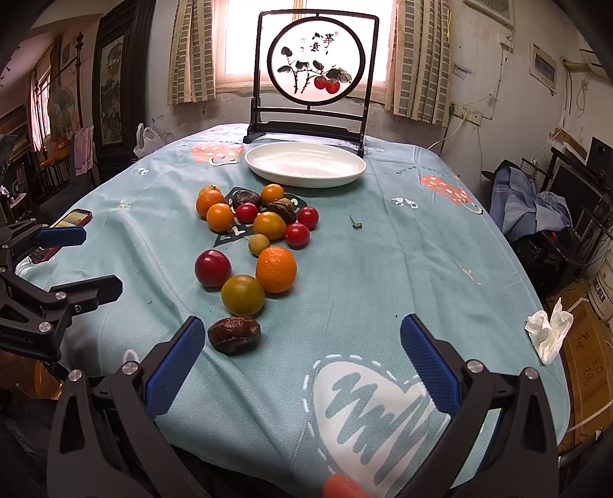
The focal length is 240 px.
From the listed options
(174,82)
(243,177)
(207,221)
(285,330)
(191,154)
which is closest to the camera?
(285,330)

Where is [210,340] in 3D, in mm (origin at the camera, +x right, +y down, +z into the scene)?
(-71, 69, 160)

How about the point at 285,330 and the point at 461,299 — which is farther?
the point at 461,299

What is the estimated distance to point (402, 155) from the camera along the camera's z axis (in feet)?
2.09

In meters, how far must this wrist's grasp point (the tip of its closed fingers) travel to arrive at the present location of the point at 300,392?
0.07

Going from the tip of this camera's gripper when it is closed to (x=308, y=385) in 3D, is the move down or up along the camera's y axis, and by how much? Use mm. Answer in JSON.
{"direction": "down", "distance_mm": 61}

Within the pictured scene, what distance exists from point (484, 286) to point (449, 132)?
1179 millimetres

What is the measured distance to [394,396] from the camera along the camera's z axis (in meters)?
0.15

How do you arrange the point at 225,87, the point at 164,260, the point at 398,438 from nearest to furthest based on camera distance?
the point at 398,438 < the point at 164,260 < the point at 225,87

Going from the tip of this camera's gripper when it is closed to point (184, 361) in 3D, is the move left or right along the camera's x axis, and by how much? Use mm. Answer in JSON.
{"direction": "left", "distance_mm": 52}

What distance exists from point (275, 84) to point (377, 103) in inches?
27.94

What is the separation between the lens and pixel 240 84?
43.58 inches

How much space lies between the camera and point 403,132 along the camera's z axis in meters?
1.09

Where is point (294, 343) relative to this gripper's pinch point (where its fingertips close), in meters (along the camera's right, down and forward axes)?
(-0.009, 0.041, 0.056)

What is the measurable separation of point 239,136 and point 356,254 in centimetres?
63.1

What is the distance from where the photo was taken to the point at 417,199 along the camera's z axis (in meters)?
0.40

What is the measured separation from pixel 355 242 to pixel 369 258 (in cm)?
3.4

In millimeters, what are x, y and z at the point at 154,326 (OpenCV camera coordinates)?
(-137, 70, 177)

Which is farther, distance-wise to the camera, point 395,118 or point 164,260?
point 395,118

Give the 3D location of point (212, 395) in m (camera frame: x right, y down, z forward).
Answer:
(-0.066, 0.105, 0.138)

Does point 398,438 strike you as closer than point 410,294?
Yes

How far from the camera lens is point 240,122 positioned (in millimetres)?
1246

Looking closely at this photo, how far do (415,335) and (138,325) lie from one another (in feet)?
0.73

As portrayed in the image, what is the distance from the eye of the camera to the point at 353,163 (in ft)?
1.64

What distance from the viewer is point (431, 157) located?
660 millimetres

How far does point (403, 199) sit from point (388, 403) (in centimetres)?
34.5

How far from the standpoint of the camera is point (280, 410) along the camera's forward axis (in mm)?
127
